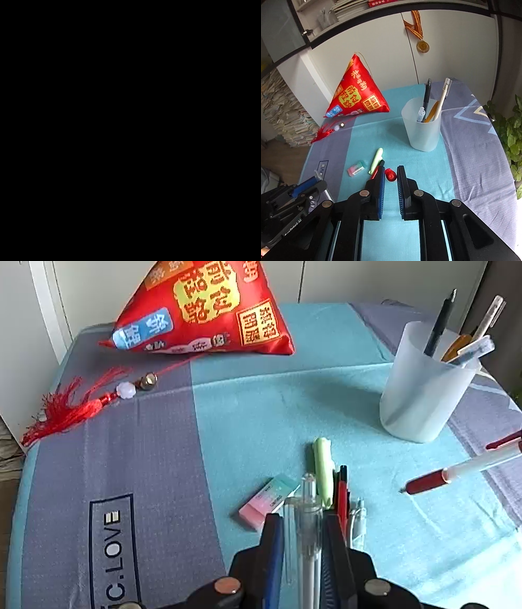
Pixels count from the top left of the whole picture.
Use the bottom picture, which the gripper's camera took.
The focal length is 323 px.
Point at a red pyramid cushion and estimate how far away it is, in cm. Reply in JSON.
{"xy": [211, 305], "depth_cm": 27.9}
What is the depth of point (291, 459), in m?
0.272
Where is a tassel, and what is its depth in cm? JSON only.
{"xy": [69, 410], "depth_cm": 26.3}
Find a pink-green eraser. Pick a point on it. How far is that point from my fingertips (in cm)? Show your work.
Where the fingertips would meet: at (305, 526), depth ≈ 13.1 cm
Pink-green eraser: at (272, 502), depth ≈ 23.0 cm
Ahead = object depth - fingertip depth = 23.0 - 13.1 = 9.9 cm
Right of the fingertips ≈ -2.5 cm
Down from the fingertips ≈ 0.9 cm
Distance = sqrt(ahead^2 + right^2 + down^2) = sqrt(9.9^2 + (-2.5)^2 + 0.9^2) = 10.3 cm
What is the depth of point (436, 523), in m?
0.247
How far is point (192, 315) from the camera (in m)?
0.274
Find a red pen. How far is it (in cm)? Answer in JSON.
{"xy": [343, 494], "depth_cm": 24.2}
